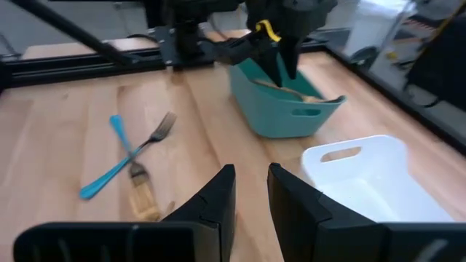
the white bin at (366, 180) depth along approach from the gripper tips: 0.188 m
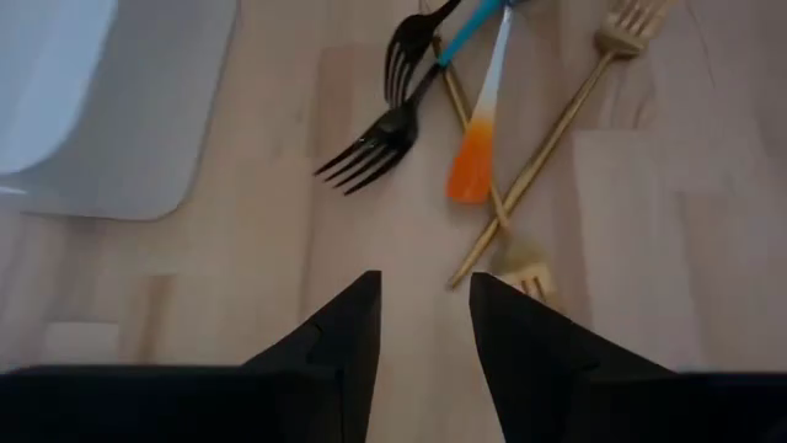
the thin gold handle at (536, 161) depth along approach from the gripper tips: 0.105 m
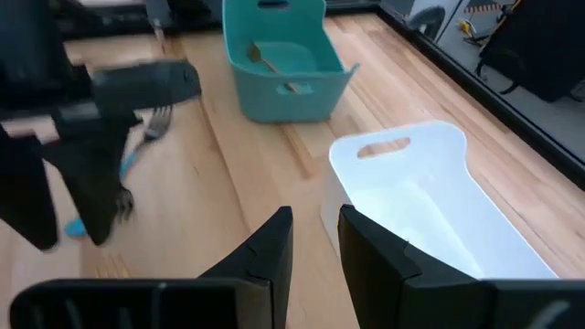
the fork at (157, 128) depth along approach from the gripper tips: 0.235 m
